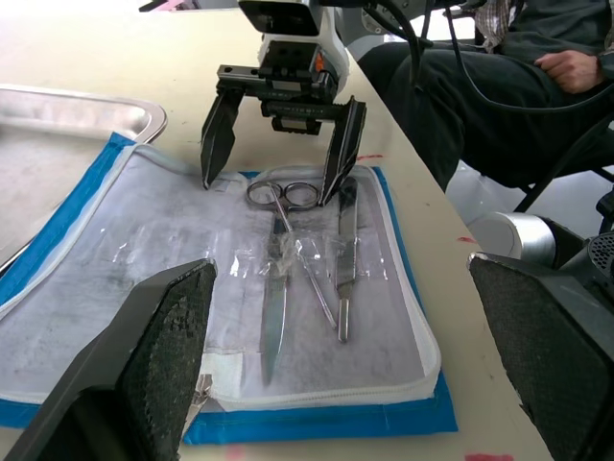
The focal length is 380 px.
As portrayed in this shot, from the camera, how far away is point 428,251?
204 millimetres

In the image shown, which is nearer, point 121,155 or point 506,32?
point 121,155

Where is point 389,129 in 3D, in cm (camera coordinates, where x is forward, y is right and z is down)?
(31.2, 6.7, -8.2)

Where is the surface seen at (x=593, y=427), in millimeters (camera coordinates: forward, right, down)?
(60, 46, 32)

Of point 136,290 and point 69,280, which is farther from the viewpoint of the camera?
point 69,280

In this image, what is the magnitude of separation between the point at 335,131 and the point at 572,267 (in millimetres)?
223

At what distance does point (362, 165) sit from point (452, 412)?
177 mm

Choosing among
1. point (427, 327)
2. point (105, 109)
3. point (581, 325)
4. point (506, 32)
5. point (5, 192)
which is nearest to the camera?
point (581, 325)

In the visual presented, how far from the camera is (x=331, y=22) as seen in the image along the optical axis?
22.4 cm

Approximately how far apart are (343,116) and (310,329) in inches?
5.47

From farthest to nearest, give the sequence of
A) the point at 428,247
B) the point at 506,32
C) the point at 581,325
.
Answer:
1. the point at 506,32
2. the point at 428,247
3. the point at 581,325

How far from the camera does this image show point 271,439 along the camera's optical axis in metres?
0.131

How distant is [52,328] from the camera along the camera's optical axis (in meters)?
0.156

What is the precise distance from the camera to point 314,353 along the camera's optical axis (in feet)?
0.509

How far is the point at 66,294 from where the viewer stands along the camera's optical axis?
170mm

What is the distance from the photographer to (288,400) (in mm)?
140

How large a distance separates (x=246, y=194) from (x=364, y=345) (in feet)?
0.396

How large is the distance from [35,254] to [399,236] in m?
0.184

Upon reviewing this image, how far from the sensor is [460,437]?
0.434 ft

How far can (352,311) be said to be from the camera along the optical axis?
170 millimetres

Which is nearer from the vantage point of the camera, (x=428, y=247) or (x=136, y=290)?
(x=136, y=290)

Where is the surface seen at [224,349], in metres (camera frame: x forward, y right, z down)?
(0.157, -0.035, 0.051)

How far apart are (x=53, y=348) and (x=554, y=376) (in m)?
0.171
